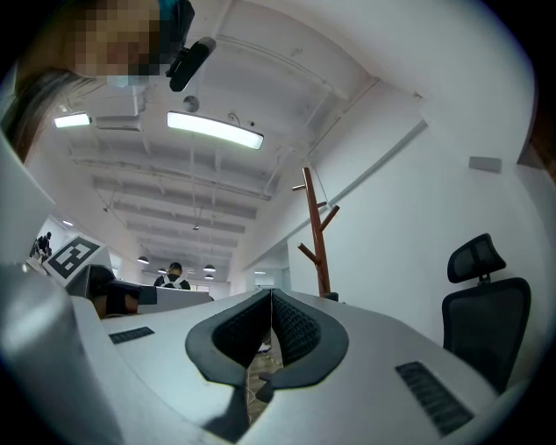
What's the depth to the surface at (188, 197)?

3.18m

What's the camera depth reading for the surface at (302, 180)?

2.02m

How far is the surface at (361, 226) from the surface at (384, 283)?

0.51m

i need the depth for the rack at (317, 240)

0.40m

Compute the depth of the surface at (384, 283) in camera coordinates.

0.78m

